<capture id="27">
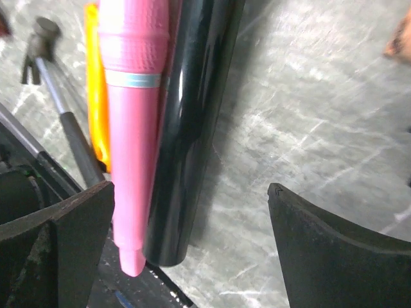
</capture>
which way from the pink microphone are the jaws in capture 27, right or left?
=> right
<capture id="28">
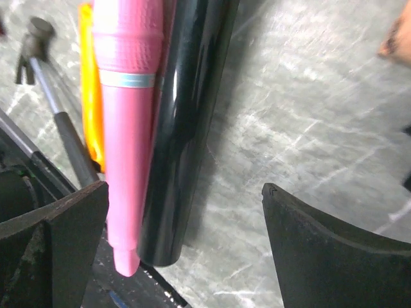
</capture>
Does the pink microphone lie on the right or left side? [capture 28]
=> left
